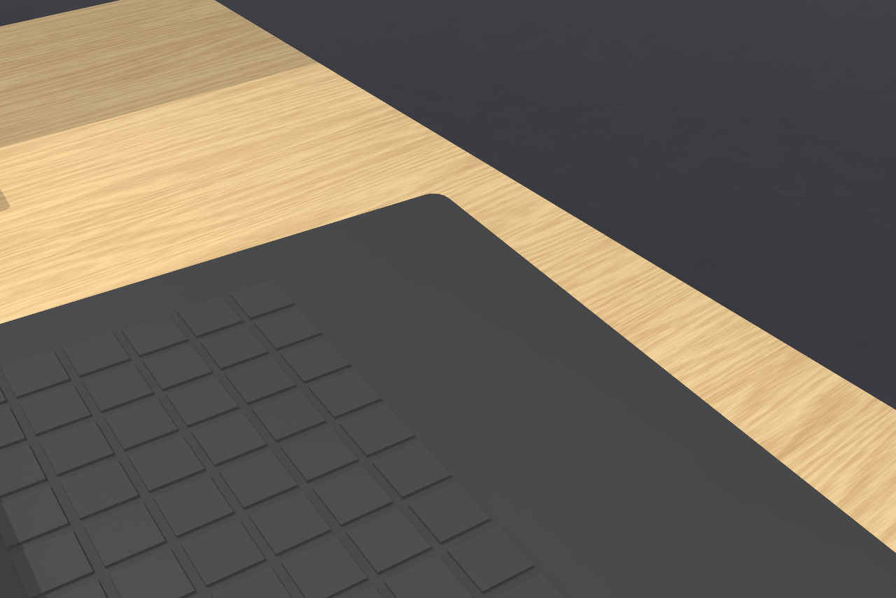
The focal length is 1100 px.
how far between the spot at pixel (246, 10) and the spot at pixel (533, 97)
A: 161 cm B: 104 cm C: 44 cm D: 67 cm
D
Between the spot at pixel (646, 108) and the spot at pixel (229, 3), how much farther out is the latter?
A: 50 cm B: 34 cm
B
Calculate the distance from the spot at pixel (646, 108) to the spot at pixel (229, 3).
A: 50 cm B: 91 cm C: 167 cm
B
